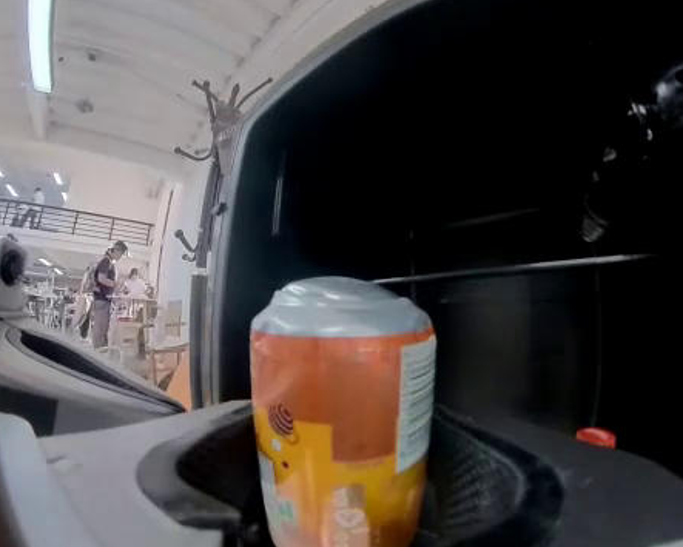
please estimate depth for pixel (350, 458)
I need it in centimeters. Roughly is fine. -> Approx. 4 centimeters.
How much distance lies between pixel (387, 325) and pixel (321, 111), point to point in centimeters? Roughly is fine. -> Approx. 19 centimeters.
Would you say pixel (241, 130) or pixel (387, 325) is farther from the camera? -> Pixel (241, 130).
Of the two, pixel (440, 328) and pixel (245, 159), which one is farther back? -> Pixel (440, 328).
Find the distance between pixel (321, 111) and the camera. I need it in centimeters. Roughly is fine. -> Approx. 17 centimeters.
